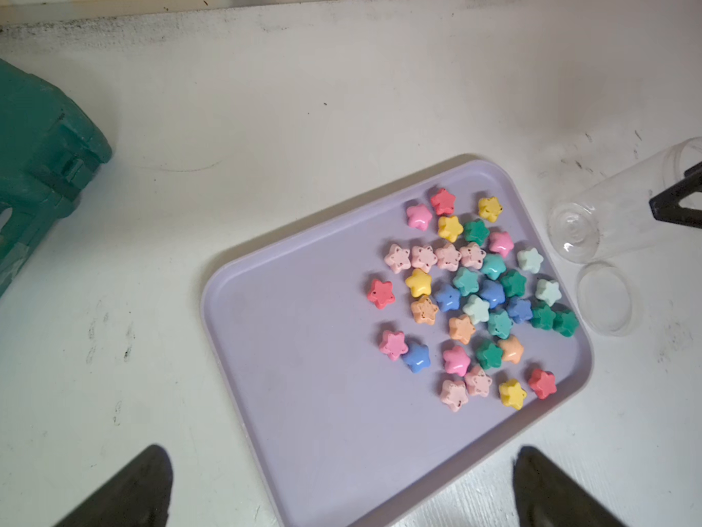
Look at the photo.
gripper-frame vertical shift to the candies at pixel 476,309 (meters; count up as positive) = -0.079
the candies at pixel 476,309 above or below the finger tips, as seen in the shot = above
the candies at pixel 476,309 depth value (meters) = 0.303
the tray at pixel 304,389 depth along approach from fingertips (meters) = 0.142
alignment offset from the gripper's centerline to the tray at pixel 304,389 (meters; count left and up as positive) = [0.031, -0.116]
